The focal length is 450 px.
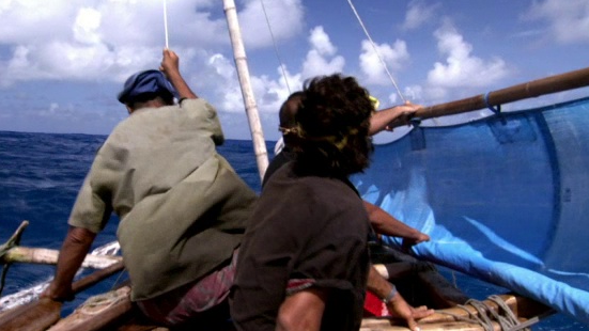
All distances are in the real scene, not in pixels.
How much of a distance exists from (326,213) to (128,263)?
1126mm

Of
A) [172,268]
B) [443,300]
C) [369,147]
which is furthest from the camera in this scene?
[443,300]

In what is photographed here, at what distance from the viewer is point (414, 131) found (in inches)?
174

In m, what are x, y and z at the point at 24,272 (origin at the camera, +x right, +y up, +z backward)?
(-5.83, -2.32, -9.70)

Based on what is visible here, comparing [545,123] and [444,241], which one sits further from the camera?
[444,241]

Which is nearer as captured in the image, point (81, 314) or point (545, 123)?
point (81, 314)

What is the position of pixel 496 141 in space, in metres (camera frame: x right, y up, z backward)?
(1.52, 0.18, -3.45)

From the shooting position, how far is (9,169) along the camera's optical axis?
22272mm

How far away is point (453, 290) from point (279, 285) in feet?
7.16

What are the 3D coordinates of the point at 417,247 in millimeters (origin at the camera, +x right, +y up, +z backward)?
(1055, -703, -3903)

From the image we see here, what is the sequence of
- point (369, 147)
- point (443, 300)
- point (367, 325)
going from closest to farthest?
point (369, 147) < point (367, 325) < point (443, 300)

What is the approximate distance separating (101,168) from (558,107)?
2758 millimetres

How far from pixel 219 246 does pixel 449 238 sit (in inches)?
86.0

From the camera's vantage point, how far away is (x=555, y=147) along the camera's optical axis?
294cm

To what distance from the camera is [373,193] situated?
535 cm

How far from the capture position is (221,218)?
2417mm

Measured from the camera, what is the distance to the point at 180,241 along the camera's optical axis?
221cm

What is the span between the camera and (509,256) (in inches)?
123

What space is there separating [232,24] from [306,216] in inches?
152

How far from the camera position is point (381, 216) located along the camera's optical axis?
12.2 feet

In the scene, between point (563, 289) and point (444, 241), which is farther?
point (444, 241)

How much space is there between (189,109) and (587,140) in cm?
233

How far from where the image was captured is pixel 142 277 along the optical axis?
7.21 ft
